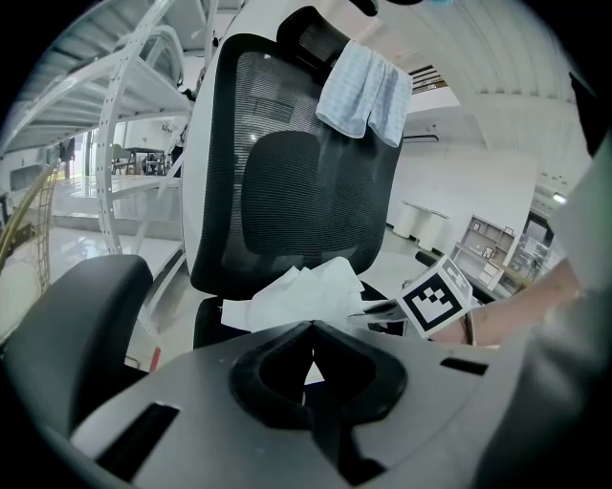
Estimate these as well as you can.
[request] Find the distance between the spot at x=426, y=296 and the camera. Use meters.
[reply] 0.127 meters
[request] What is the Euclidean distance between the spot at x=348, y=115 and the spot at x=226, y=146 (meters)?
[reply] 0.241 meters
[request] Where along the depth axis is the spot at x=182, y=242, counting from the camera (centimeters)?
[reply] 80.6 centimeters
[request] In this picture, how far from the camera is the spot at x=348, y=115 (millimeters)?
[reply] 226 millimeters
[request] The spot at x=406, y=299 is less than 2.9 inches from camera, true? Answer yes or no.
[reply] No
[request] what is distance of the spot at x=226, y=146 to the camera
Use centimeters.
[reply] 17.9 centimeters
